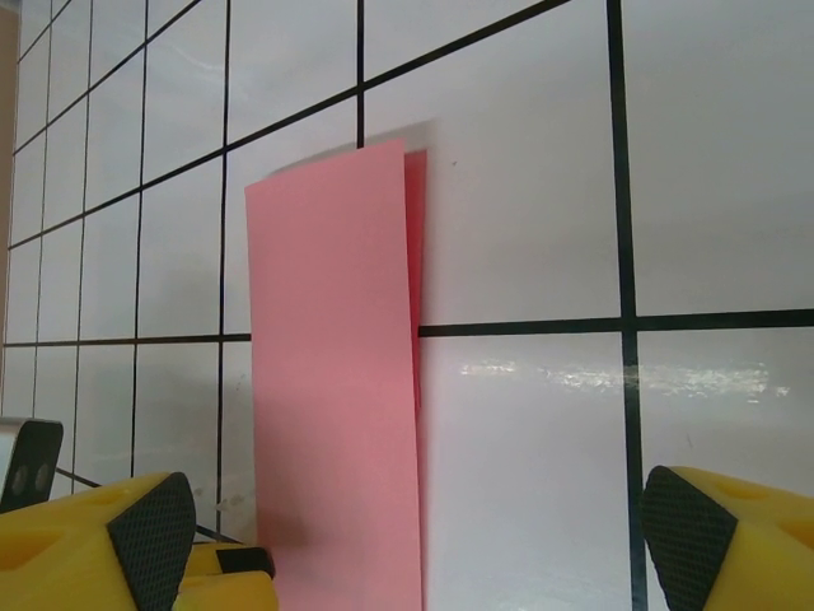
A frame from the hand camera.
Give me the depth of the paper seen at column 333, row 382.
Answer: 20.5 centimetres or so.
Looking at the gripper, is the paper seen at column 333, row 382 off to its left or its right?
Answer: Left, no doubt.
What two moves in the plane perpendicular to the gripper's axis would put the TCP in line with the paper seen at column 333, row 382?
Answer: Shift 3.2 centimetres left and 4.5 centimetres down.
